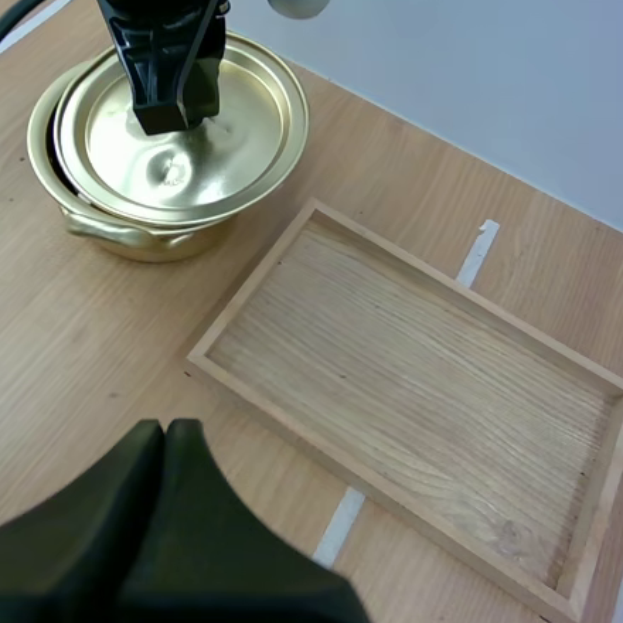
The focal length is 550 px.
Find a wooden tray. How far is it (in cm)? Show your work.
Position in the image: (476, 428)
Opposite edges: (253, 273), (608, 514)
Size in the image = √((608 − 253)² + (514 − 273)²) = 429 px
Actual size ≈ 25.9 cm
Depth = focal length × actual size ÷ size in the image = 550 × 25.9 ÷ 429 = 33.2 cm
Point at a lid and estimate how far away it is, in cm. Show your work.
Position in the image: (200, 174)
Opposite edges: (57, 149), (307, 116)
Size in the image = √((307 − 57)² + (149 − 116)²) = 252 px
Actual size ≈ 16.6 cm
Depth = focal length × actual size ÷ size in the image = 550 × 16.6 ÷ 252 = 36.2 cm
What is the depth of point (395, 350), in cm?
37.7
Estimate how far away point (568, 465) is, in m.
0.351
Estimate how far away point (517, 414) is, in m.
0.364
